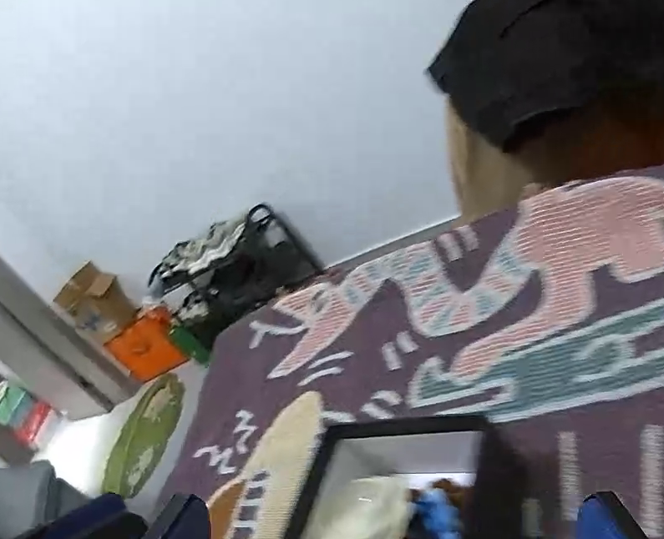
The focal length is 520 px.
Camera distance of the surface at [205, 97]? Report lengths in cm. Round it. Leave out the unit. 177
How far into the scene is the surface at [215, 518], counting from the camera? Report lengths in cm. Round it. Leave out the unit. 37
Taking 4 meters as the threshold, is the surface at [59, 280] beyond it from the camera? Nope.
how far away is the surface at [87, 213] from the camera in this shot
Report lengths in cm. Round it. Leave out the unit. 224
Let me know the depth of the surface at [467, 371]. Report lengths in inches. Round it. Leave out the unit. 13
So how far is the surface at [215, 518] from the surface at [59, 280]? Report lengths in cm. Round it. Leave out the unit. 258
